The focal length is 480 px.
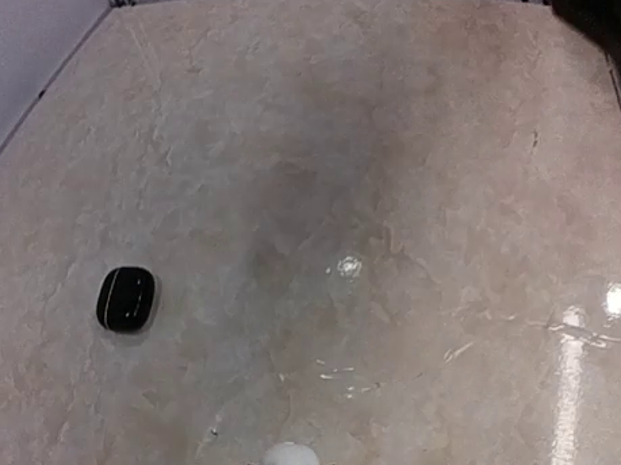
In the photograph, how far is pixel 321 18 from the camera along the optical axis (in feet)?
1.797

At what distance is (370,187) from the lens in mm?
391

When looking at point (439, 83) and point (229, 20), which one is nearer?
point (439, 83)

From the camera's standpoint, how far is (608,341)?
28.7 cm

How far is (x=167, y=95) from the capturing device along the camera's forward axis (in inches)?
20.07

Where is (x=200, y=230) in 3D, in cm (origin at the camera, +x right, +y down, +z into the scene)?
(-9.2, -0.2, 39.4)

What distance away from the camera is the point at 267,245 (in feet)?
1.232

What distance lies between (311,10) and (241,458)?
20.19 inches

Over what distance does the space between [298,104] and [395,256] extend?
7.69 inches

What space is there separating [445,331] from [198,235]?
8.33 inches

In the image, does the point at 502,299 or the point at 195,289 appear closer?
the point at 502,299

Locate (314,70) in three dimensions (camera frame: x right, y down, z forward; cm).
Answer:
(0.5, -17.1, 48.8)

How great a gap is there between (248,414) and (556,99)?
39.8 cm

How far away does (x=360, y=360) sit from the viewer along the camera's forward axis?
0.312m

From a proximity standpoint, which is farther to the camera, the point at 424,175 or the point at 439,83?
the point at 439,83

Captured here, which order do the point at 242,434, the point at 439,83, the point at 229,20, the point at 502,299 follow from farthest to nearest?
the point at 229,20
the point at 439,83
the point at 502,299
the point at 242,434

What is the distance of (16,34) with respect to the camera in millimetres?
543

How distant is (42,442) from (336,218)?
0.296 m

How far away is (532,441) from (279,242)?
236 mm

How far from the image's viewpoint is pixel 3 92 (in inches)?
21.41

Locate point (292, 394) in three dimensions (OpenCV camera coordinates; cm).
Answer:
(-1.1, 10.8, 30.7)

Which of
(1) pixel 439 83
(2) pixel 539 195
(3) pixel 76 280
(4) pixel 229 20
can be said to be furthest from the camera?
(4) pixel 229 20

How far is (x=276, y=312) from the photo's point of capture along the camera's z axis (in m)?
0.341
